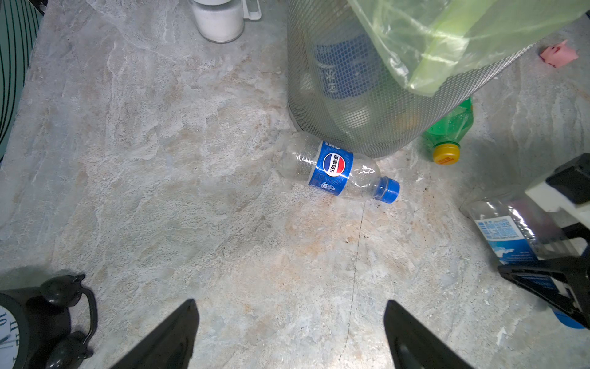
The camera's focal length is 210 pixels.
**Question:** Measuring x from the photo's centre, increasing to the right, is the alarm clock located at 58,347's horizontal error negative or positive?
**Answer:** negative

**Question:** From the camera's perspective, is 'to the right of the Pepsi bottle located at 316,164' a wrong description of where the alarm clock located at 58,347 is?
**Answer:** yes

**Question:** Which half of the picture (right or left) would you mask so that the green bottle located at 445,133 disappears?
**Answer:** right

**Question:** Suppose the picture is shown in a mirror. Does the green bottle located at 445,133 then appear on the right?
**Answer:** no

